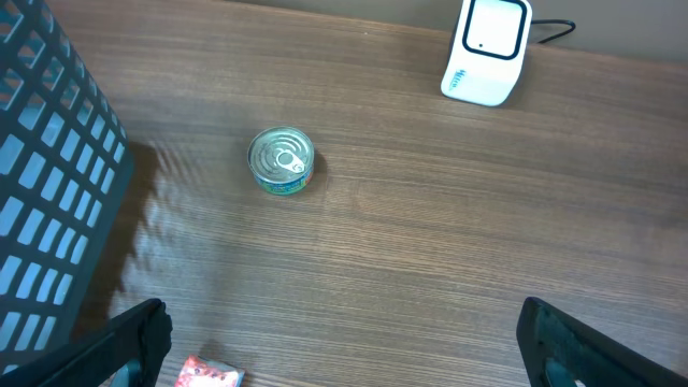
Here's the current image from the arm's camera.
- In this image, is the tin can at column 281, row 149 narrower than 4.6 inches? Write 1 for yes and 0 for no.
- 1
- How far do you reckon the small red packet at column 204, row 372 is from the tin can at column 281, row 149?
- Close to 9 inches.
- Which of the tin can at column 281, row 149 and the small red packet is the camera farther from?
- It would be the tin can.
